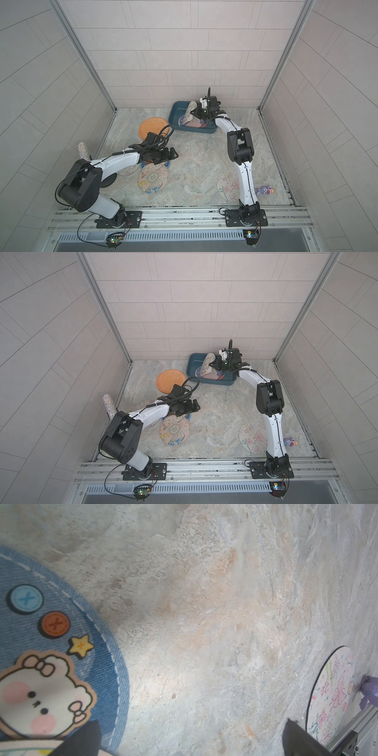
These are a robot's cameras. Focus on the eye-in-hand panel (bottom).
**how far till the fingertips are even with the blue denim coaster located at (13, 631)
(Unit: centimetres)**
2 centimetres

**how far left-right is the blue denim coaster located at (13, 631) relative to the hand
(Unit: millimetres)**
91 millimetres left

